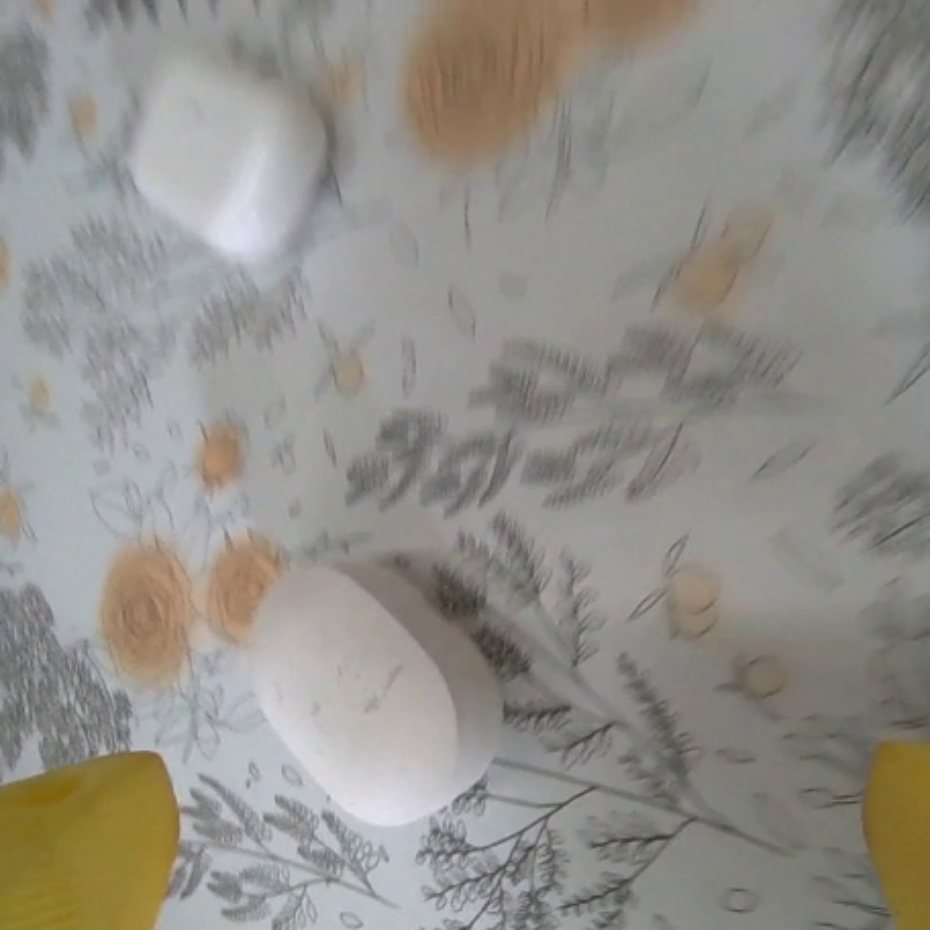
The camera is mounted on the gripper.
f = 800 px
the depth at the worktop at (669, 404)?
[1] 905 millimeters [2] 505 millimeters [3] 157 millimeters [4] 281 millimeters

3

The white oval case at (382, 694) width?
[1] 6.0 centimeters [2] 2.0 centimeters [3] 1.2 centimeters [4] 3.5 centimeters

1

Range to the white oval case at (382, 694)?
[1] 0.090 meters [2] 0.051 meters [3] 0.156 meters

3

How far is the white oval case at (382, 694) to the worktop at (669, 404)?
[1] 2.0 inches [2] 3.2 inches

2

